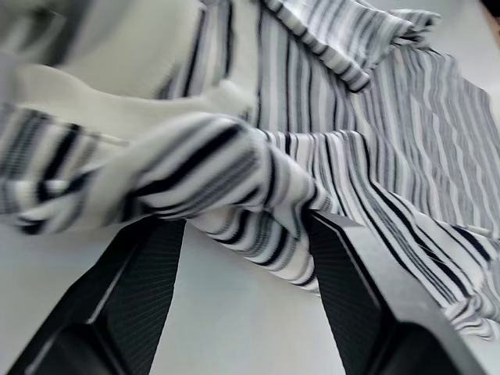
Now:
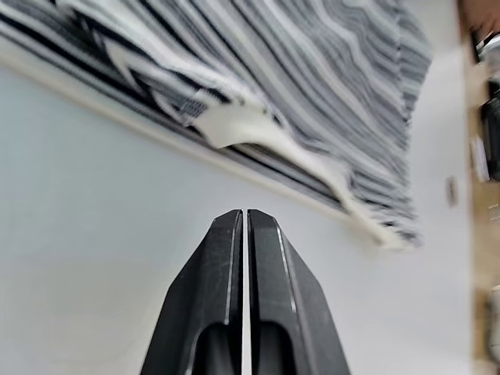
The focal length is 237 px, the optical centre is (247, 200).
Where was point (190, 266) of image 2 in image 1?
on the gripper
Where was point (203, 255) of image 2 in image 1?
on the gripper
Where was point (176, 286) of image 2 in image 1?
on the gripper
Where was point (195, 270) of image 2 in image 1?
on the gripper
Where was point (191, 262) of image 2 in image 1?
on the gripper
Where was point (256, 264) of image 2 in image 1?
on the gripper
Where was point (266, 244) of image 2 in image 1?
on the gripper
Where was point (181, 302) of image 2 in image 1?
on the gripper
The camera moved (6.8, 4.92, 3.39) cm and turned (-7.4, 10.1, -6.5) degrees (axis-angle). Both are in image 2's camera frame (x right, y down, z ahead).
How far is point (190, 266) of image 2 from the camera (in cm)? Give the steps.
In image 1: it moves with the camera, so can't triangulate
Depth ~ 6.5 cm
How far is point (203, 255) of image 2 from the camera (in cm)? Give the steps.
In image 1: it moves with the camera, so can't triangulate
Depth ~ 6.6 cm
